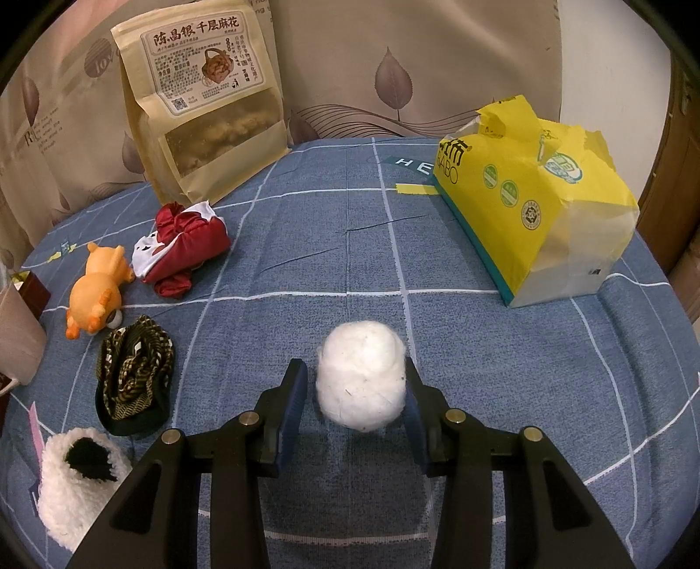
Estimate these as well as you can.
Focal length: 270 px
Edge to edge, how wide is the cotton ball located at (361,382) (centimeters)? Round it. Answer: That'd be about 3 centimeters.
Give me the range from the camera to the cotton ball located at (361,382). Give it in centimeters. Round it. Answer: Around 9 centimeters.
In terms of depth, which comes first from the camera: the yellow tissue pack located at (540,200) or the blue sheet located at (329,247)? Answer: The yellow tissue pack, I think.
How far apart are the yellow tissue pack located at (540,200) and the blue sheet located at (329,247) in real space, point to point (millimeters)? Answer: Around 136 millimeters.
